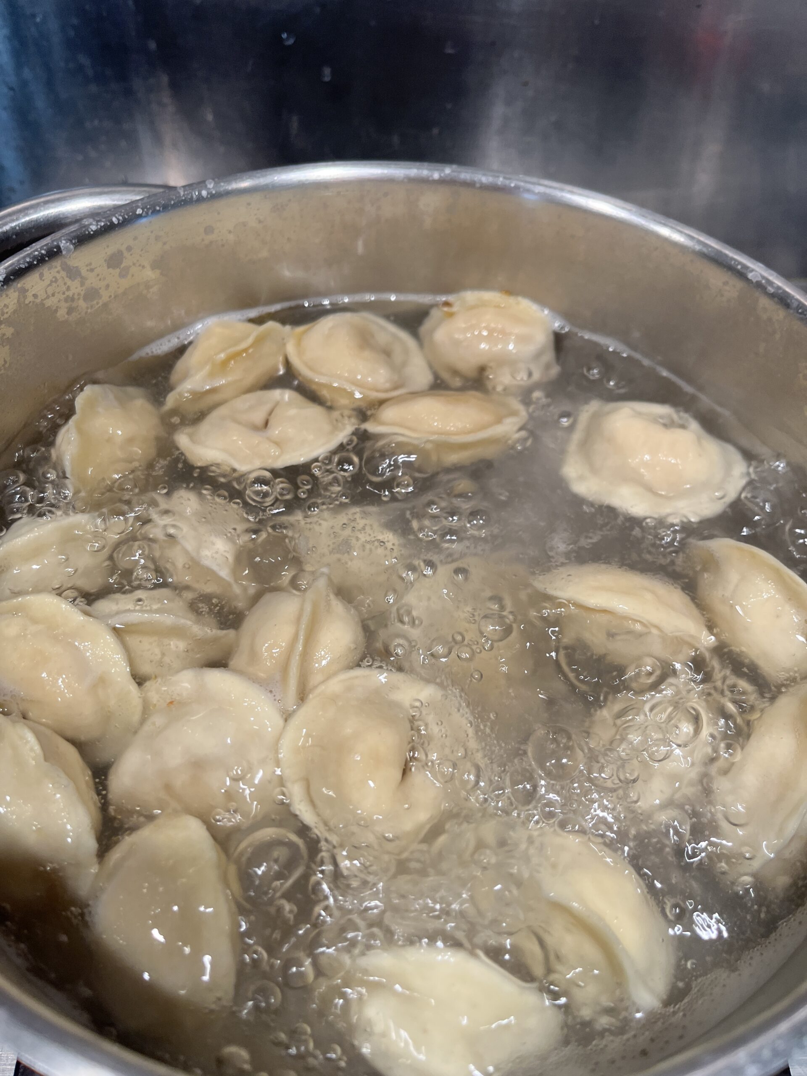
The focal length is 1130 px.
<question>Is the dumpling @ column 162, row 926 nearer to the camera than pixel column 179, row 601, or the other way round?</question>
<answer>Going with the dumpling @ column 162, row 926.</answer>
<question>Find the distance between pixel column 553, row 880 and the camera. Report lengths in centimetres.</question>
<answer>That's 22.9 cm.</answer>
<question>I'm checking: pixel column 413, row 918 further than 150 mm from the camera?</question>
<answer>Yes</answer>
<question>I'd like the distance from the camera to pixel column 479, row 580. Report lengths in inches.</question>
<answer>Approximately 11.0 in.</answer>
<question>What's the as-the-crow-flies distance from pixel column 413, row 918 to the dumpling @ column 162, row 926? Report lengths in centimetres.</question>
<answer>Estimated: 4.9 cm.</answer>
